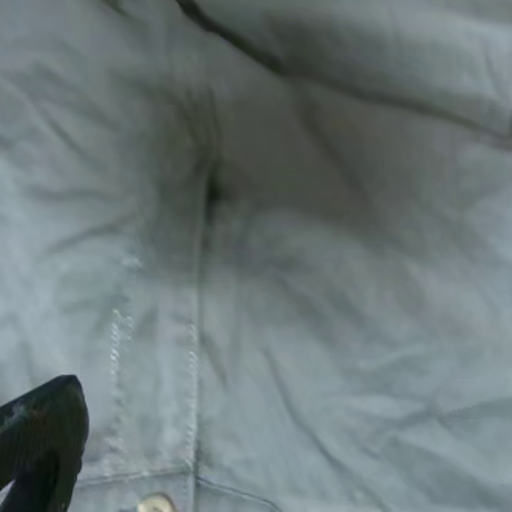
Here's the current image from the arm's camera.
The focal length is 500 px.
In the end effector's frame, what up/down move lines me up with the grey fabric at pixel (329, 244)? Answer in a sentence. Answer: Go 4.4cm down.
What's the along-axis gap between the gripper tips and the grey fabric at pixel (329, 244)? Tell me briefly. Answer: About 16.6cm, forward only.
